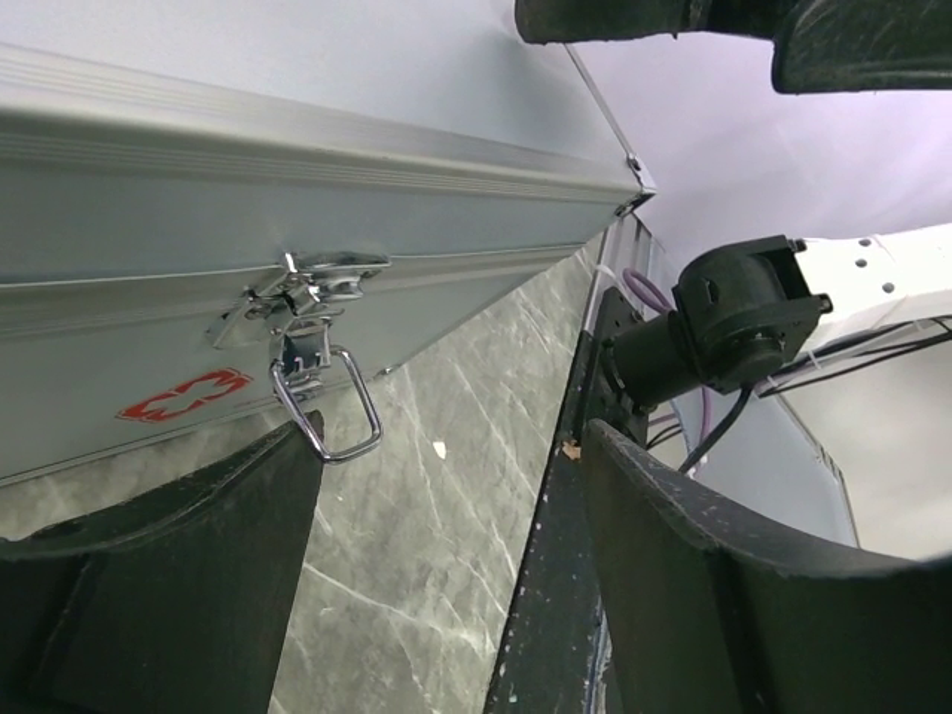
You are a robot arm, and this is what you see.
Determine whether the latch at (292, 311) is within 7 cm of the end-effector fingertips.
yes
